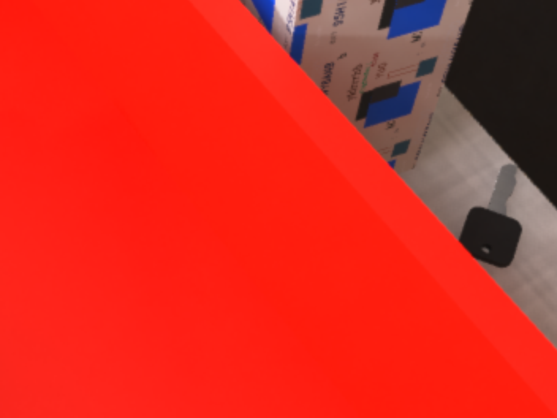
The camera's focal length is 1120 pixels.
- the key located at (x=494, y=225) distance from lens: 0.464 meters.
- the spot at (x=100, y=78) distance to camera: 0.477 meters.
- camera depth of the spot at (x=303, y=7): 0.351 meters.
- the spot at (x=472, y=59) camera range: 0.923 meters.
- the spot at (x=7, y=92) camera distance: 0.477 meters.
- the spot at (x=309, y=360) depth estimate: 0.426 meters.
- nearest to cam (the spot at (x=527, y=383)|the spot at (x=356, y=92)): The spot at (x=527, y=383).
